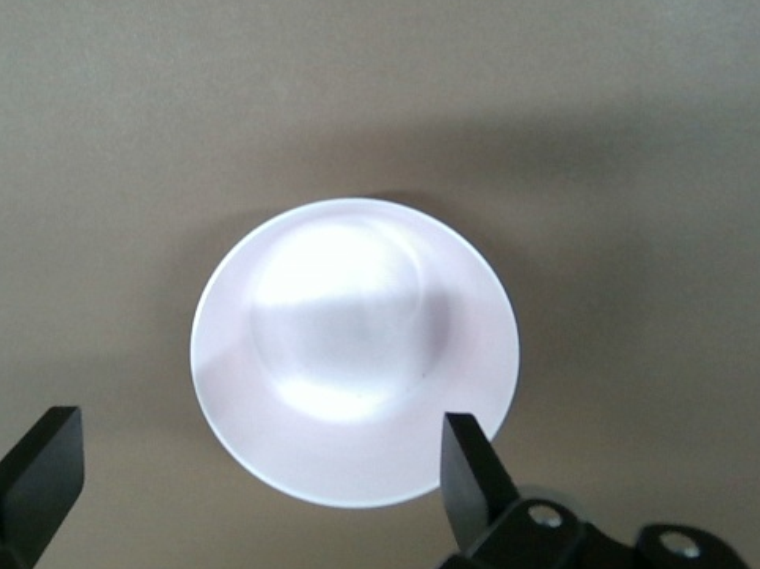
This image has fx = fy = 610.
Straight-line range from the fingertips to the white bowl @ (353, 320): 106mm.
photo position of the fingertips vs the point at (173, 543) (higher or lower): Higher.
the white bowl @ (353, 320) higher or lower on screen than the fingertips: Higher.
